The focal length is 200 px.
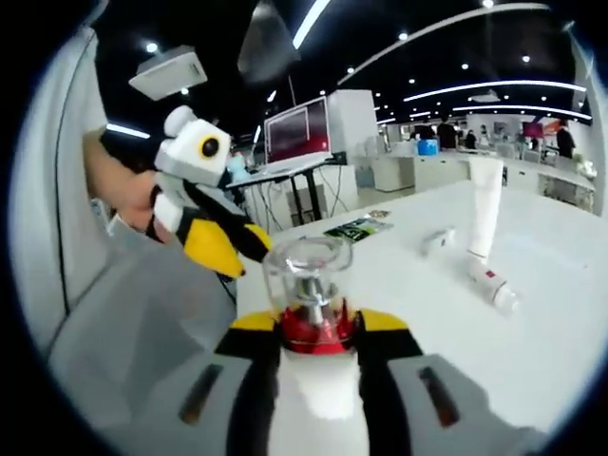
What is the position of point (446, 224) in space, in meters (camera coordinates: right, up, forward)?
(0.334, -0.004, 0.444)

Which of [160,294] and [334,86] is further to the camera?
[334,86]

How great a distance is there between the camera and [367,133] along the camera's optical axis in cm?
420.8

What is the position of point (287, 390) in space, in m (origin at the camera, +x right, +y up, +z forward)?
(-0.032, -0.176, 0.151)

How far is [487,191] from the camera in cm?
20.8

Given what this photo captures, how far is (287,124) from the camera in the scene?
77.6 cm

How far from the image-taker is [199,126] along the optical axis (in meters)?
0.158

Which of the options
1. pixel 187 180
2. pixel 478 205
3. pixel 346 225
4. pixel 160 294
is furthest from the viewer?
pixel 346 225

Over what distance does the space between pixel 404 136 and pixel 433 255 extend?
5.468 meters

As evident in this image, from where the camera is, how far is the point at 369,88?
13.833 ft

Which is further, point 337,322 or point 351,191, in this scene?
point 351,191

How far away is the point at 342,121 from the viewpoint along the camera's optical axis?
4.041 metres

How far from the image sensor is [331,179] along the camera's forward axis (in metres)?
2.104

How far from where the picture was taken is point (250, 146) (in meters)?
4.670

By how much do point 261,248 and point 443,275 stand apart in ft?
0.945

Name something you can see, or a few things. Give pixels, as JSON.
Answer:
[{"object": "pump bottle", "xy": [309, 285]}]

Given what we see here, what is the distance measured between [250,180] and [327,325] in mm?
632

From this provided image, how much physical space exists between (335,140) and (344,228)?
451.1 cm
